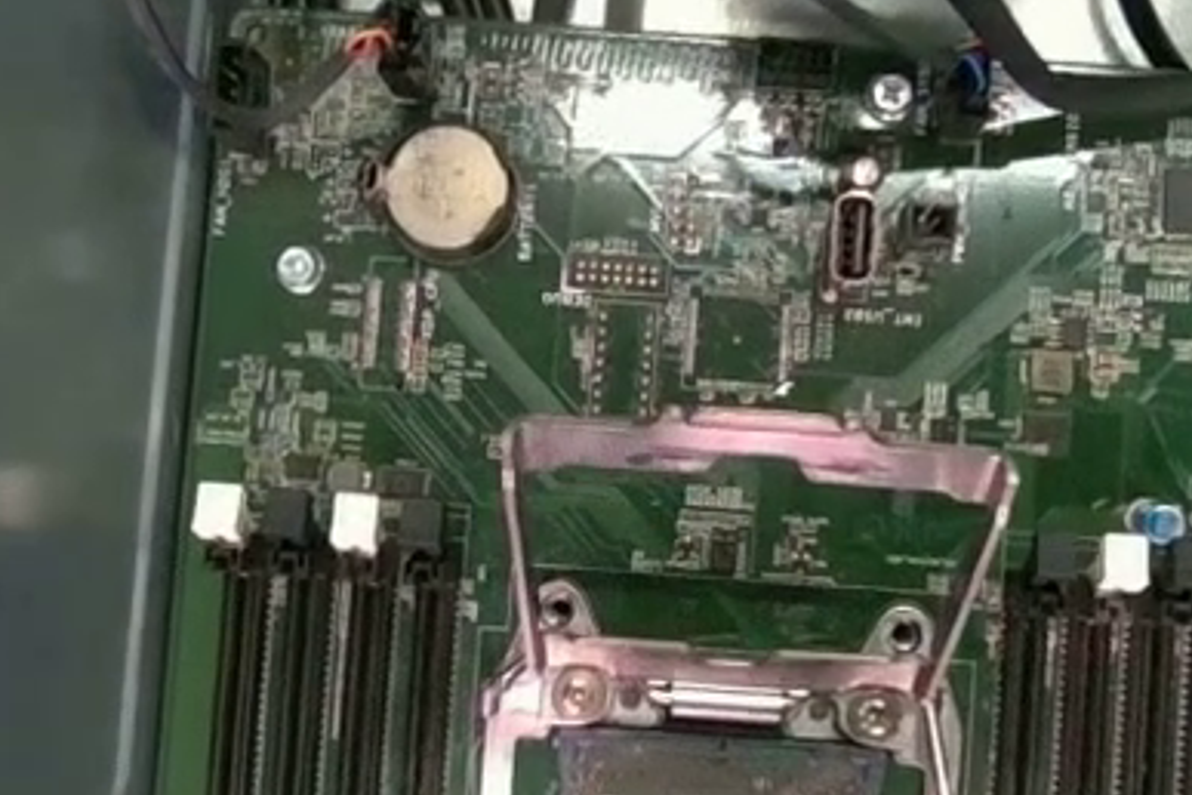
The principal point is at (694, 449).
(1) Give the coin battery's coordinates in the camera frame, in mm, with axes x right, y down, z forward.
Solution: (-40, -41, 196)
